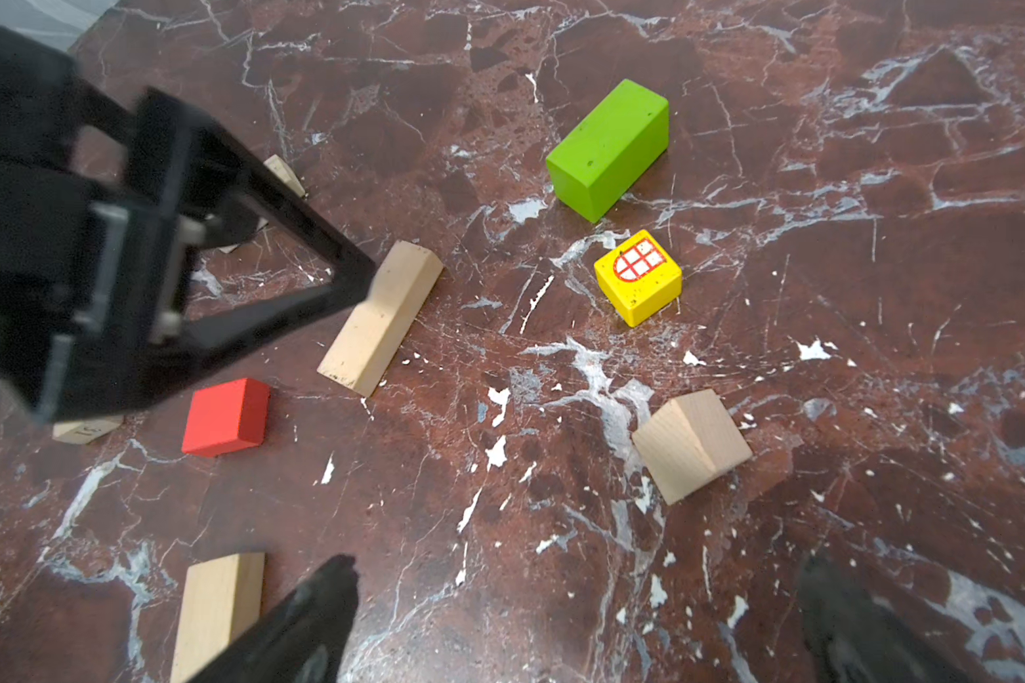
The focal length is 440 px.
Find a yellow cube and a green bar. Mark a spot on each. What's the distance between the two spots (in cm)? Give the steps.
Yellow cube: pixel (638, 273), depth ≈ 19.7 cm
Green bar: pixel (617, 142), depth ≈ 21.6 cm
Difference across the image ≈ 6.3 cm
Depth difference = 21.6 − 19.7 = 1.9 cm
Straight-line distance = √(difference across the image² + depth difference²) = √(6.3² + 1.9²) = 6.6 cm
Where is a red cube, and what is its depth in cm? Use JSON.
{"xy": [228, 407], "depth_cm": 21.7}
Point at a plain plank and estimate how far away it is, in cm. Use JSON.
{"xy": [363, 349], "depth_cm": 21.5}
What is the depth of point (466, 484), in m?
0.195
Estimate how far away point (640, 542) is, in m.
0.173
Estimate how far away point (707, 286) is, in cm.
21.0
